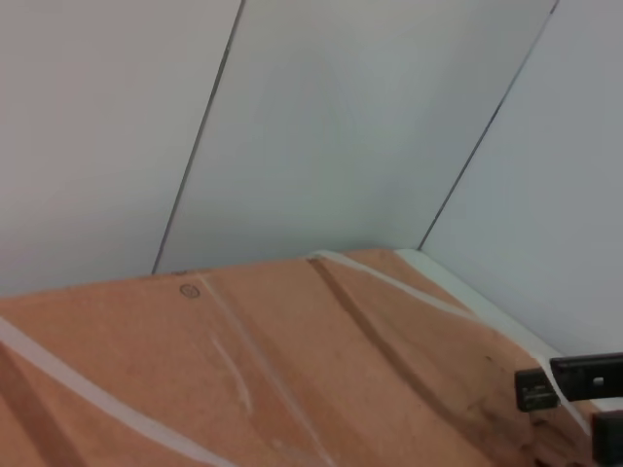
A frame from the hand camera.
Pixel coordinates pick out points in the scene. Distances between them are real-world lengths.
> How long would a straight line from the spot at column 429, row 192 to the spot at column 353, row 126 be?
20 cm
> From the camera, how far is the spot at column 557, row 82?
75 cm
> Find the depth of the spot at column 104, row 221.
57 cm
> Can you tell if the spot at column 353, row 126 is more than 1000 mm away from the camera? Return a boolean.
false
